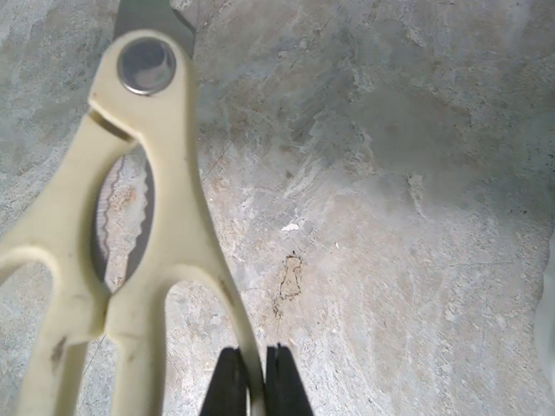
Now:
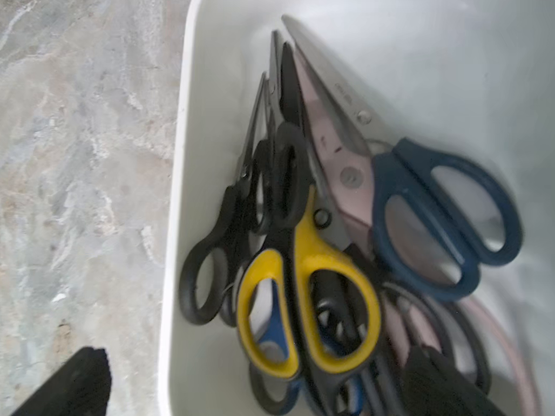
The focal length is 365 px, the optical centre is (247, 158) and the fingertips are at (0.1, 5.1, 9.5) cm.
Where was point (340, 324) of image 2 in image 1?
out of view
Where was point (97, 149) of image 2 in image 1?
[359, 81]
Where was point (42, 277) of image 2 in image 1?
[272, 202]
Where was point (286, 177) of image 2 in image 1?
out of view
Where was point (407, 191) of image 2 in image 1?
out of view
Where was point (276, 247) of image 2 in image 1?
out of view
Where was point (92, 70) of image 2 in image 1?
out of view
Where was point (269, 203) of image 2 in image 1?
out of view
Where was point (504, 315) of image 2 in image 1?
out of view
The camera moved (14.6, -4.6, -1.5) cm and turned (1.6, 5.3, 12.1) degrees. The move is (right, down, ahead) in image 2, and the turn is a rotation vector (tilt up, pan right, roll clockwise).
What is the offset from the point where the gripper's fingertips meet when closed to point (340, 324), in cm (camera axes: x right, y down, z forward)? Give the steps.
In image 1: out of view, so can't triangulate
Depth by eye ≈ 16.4 cm
Right of the camera ≈ 4.2 cm
Down from the camera ≈ 6.9 cm
From the fingertips = (right, down, depth) − fingertips = (4.2, 6.9, 16.4) − (0.1, 5.1, 9.5) = (4.1, 1.8, 6.9) cm
If I closed now, would that point be between the fingertips? no
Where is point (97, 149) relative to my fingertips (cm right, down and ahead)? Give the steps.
In image 1: (359, 81)
Lens distortion: small
Without the rotation = (359, 81) rotated by (-1.6, -5.3, -12.1) degrees = (306, 75)
Disparity in x = 306 − 97 = 209 px
Pixels from centre = 306 − 247 = 59 px
Depth = (focal length × move right − pixels from centre × move ahead) ÷ disparity = (365 × 14.6 − 59 × (-1.5)) ÷ 209 = (5329 − (-88.5)) ÷ 209 = 5417.5 ÷ 209 = 25.9 cm
Right of the camera = (x − centre x) × depth ÷ focal length = (97 − 247) × 25.9 ÷ 365 = -10.6 cm
Down from the camera = (y − centre y) × depth ÷ focal length = (149 − 158) × 25.9 ÷ 365 = -0.6 cm
From the fingertips = (right, down, depth) − fingertips = (-10.6, -0.6, 25.9) − (0.1, 5.1, 9.5) = (-10.7, -5.7, 16.4) cm
If I closed now, would that point be between the fingertips? no
